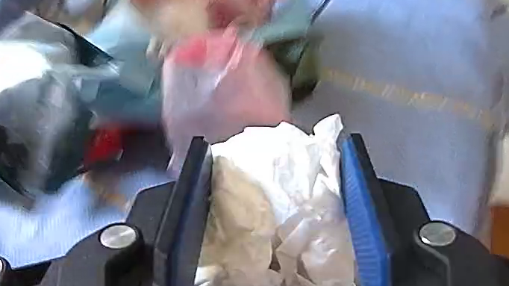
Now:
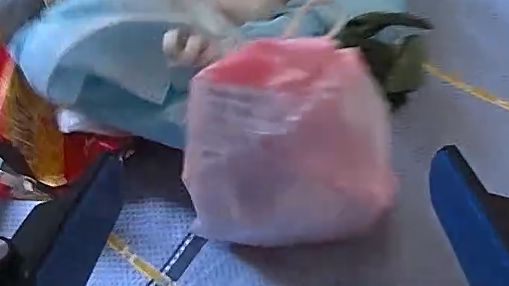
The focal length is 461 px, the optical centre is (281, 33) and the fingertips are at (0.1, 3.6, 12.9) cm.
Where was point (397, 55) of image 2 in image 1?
[299, 58]
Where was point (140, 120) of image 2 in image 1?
[134, 108]
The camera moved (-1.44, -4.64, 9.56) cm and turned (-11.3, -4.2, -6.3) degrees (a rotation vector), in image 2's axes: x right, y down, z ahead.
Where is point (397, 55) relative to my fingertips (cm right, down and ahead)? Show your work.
In image 1: (299, 58)
Lens distortion: small
Corrected for the turn = (299, 58) rotated by (11.3, 4.2, 6.3) degrees = (335, -30)
Parallax in y = -30 - 55 = -85 px
Pixels from centre = -30 - 33 = -63 px
Depth = (focal length × move down - pixels from centre × move ahead) / parallax = (461 × (-4.64) - (-63) × 9.56) / (-85) = (-2139.04 - (-602.28)) / (-85) = -1536.76 / (-85) = 18.1 cm
Right of the camera = (x - centre x) × depth / focal length = (397 - 281) × 18.1 / 461 = 4.6 cm
Down from the camera = (y - centre y) × depth / focal length = (55 - 33) × 18.1 / 461 = 0.9 cm
Offset = (right, down, depth) - fingertips = (4.6, 0.9, 18.1) - (0.1, 3.6, 12.9) = (4.5, -2.7, 5.2) cm
Between the fingers? no
